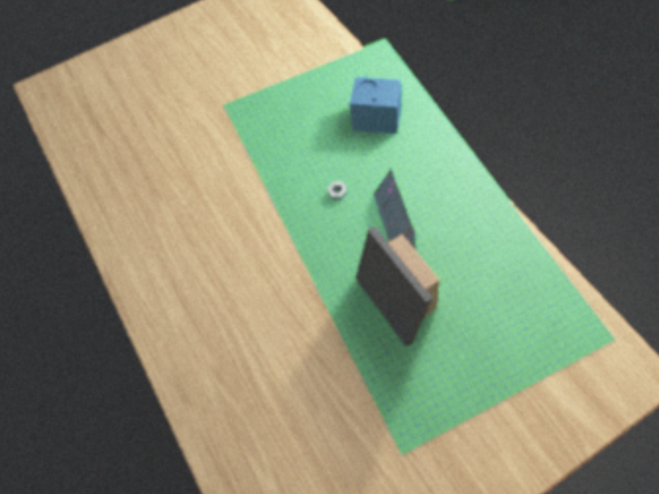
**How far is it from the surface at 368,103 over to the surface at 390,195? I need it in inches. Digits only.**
6.3

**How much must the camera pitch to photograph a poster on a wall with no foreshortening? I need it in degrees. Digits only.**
59

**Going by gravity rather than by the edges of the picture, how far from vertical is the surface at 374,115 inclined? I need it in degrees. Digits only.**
2

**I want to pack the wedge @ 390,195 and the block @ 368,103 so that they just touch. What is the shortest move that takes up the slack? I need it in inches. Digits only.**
4.3

